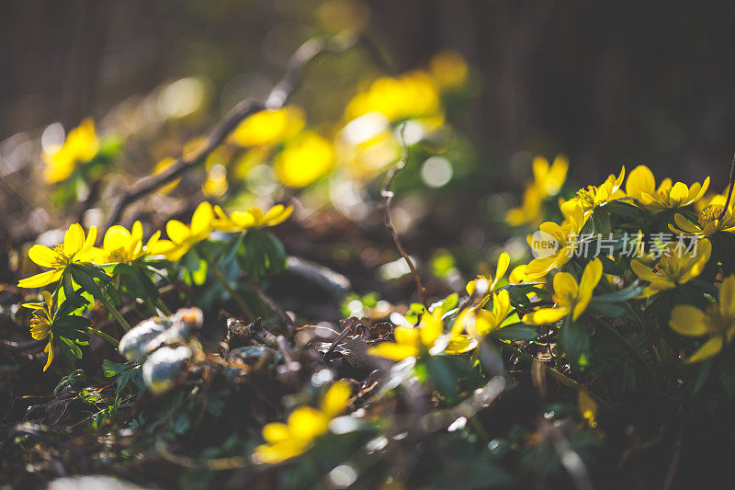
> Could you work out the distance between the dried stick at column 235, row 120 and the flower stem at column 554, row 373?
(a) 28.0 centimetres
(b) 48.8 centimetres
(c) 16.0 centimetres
a
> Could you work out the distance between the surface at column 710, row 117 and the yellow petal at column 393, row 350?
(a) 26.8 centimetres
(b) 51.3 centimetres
b
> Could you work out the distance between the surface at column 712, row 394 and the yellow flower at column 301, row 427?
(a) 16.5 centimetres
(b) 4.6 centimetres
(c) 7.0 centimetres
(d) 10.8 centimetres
a
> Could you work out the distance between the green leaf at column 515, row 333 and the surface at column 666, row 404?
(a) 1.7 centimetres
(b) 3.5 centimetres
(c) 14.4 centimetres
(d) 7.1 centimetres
d
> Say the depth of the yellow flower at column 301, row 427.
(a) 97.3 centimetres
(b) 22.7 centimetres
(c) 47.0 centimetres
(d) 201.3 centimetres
b
